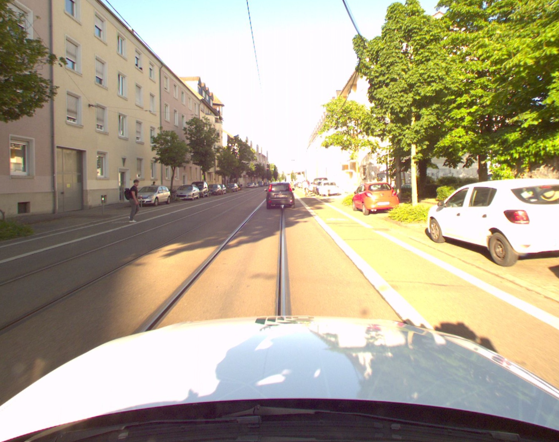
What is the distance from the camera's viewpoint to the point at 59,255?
26.1 ft

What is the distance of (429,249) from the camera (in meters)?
8.12

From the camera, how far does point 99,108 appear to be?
79.2 feet

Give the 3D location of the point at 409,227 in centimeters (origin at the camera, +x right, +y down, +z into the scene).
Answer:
(425, 17, 1186)

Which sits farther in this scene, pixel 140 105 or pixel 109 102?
pixel 140 105

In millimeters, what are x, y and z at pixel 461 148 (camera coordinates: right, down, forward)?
(7824, -3105, 15188)

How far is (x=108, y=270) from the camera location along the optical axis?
653cm

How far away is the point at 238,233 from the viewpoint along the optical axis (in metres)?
10.6

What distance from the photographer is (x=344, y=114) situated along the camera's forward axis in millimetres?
21573

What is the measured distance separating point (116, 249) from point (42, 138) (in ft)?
45.7

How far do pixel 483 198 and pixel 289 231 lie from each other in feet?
17.1

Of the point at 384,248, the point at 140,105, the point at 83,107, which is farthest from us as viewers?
the point at 140,105

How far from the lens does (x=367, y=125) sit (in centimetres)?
1351

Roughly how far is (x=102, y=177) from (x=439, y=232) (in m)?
22.5

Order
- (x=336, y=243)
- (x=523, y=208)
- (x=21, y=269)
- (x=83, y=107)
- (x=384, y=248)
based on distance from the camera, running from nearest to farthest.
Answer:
1. (x=523, y=208)
2. (x=21, y=269)
3. (x=384, y=248)
4. (x=336, y=243)
5. (x=83, y=107)

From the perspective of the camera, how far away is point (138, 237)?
33.6 ft

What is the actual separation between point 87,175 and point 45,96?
33.9 ft

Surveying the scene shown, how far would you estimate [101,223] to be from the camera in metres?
14.5

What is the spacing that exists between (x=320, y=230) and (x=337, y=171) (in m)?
39.7

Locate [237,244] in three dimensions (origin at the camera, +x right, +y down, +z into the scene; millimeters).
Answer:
(-1000, 531, 8667)

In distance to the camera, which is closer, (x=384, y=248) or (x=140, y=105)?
(x=384, y=248)

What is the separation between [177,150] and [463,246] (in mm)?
25563

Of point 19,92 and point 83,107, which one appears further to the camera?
point 83,107
